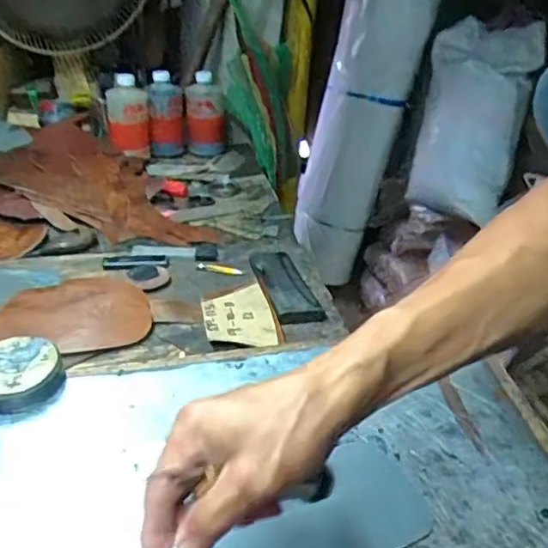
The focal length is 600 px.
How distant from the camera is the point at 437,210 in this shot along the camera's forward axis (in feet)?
6.60

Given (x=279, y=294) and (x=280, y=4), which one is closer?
(x=279, y=294)

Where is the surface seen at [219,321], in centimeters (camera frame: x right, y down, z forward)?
(-5.8, 5.1, 64.2)

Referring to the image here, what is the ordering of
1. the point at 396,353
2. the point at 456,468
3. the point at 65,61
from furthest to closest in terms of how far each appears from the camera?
the point at 65,61, the point at 456,468, the point at 396,353

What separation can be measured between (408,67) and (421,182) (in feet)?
1.43

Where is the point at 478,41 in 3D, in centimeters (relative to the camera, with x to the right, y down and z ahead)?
(67.2, -76.2, 198.2)

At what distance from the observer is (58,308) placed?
2.125 feet

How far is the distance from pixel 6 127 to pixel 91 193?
10.75 inches

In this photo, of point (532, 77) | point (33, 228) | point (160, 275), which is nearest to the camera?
point (160, 275)

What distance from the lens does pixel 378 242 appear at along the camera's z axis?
2.37 m

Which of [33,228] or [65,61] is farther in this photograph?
[65,61]

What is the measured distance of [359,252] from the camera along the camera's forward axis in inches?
93.31

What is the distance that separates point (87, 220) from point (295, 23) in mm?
612

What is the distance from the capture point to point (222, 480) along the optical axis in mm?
308

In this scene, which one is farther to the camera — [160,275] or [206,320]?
[160,275]

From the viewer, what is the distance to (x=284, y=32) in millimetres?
1200

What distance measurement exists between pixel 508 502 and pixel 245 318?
0.32 metres

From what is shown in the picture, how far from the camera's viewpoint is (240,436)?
311mm

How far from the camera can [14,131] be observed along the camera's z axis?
1.06 metres

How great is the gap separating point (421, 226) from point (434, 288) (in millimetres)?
1704

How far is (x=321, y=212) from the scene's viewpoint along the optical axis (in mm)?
2263

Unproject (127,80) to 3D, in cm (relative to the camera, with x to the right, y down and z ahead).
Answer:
(-25.5, -33.7, 104.8)

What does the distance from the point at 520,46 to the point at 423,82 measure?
0.35m
